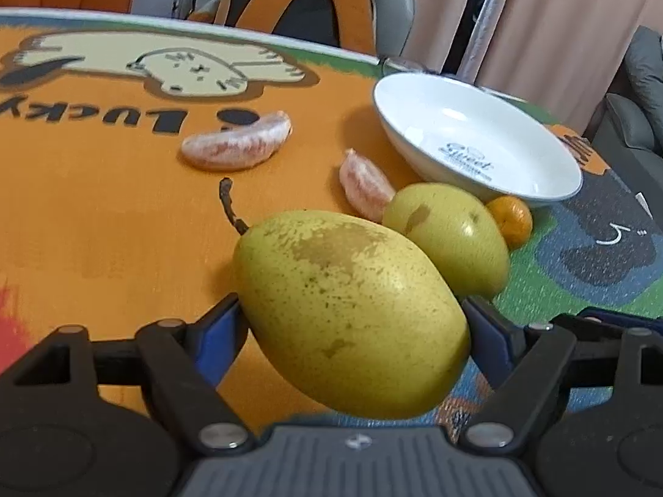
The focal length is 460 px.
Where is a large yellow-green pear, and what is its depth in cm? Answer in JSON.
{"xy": [349, 313], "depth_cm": 11.3}
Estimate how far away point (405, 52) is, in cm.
169.8
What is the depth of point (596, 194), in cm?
45.5
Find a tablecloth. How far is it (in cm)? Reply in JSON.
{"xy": [56, 178], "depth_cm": 24.7}
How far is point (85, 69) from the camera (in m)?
0.368
